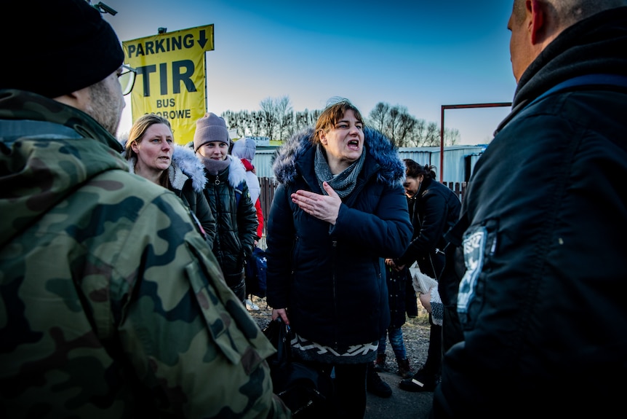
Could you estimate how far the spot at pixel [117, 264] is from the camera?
The camera is 0.890 m from the spot at pixel [117, 264].
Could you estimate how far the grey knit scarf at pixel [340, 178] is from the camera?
The camera is 1.835 m from the grey knit scarf at pixel [340, 178].
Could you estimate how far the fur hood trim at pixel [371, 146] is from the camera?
The camera is 1.864 m from the fur hood trim at pixel [371, 146].
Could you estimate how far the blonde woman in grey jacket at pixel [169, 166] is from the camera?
The camera is 2.316 m from the blonde woman in grey jacket at pixel [169, 166].
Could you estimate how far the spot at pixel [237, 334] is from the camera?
The camera is 0.966 m from the spot at pixel [237, 334].
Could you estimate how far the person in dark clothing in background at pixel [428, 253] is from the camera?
The camera is 2.541 m from the person in dark clothing in background at pixel [428, 253].
